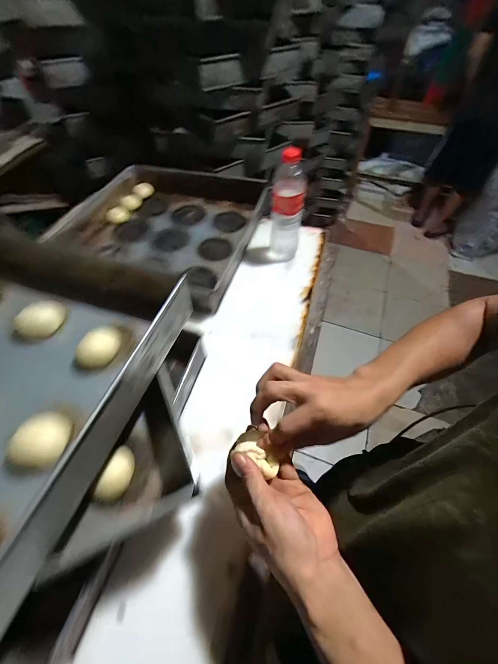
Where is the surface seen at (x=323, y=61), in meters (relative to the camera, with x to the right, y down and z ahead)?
(0.304, -1.111, 1.190)

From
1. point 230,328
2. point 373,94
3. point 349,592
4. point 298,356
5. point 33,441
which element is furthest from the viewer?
point 373,94

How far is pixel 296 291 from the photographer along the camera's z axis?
69.2cm

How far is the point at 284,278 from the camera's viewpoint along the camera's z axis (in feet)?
2.252

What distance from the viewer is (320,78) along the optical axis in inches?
50.96

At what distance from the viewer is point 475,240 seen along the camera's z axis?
6.365 ft

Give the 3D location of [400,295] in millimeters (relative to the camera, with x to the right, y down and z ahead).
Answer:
(979, -238, 1871)

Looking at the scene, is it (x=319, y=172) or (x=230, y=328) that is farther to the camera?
(x=319, y=172)

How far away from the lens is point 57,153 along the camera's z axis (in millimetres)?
1357

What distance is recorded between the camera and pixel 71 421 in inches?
12.33

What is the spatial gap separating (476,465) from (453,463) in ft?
0.118

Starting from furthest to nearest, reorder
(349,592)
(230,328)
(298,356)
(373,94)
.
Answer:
(373,94)
(230,328)
(298,356)
(349,592)

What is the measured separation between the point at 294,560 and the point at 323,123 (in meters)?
1.820

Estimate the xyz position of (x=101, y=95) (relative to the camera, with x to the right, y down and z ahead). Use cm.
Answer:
(-54.0, -87.0, 106.7)

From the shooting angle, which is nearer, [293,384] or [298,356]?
[293,384]

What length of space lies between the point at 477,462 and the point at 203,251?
638 mm

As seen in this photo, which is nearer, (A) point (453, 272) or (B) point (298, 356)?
(B) point (298, 356)

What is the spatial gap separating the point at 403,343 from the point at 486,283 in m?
2.018

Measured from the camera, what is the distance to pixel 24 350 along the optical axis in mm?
373

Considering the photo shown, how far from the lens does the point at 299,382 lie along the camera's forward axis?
0.941ft

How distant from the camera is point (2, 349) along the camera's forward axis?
369 mm

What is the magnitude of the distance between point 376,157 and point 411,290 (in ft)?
3.965

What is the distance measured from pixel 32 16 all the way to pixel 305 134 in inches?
43.60
